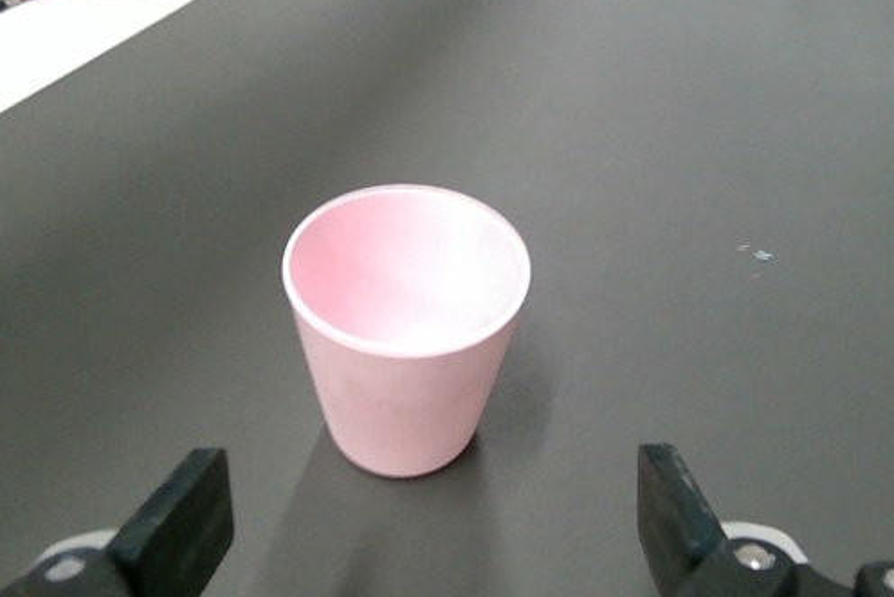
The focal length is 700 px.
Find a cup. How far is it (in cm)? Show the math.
Pixel: (406, 276)
Endpoints: (380, 185), (460, 452)
Apparent span = √((460 - 380)² + (452 - 185)²) = 279 px
Real span ≈ 9.7 cm
Distance from the camera = focal length × real span / apparent span = 700 × 9.7 / 279 = 24.3 cm
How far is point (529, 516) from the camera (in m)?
0.240
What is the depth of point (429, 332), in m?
0.266
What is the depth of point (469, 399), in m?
0.221
